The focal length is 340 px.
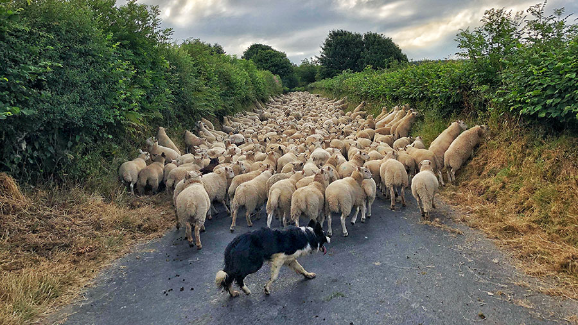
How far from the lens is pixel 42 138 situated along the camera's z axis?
23.1 feet

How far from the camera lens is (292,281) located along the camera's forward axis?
5270 mm

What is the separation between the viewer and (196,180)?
7.70 metres

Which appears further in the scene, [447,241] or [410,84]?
[410,84]

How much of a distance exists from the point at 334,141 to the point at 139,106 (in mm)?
7007

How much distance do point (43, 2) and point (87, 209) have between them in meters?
4.50

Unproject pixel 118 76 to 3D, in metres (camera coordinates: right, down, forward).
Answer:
(-4.46, -2.25, 8.80)

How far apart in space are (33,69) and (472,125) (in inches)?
441

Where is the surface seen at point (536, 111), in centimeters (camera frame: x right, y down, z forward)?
(549, -112, 747)

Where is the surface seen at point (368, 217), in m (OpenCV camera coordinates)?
(1.86, 1.30, 7.91)

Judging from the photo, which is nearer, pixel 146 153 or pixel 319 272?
pixel 319 272

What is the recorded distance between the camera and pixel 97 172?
8.25 metres

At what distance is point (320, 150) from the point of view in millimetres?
11344

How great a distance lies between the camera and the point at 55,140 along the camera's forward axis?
7352 mm

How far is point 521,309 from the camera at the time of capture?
416 cm

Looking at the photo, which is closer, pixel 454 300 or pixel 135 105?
pixel 454 300

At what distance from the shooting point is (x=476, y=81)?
32.3 ft

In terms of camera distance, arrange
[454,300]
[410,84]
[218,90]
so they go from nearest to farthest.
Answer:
[454,300] < [410,84] < [218,90]

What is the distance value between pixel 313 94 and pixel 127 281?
60.1 metres

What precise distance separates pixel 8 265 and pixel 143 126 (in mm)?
7692

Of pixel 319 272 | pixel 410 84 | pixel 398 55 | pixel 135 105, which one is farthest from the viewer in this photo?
pixel 398 55

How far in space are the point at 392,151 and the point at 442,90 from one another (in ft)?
12.9

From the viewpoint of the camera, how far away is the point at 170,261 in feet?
19.7
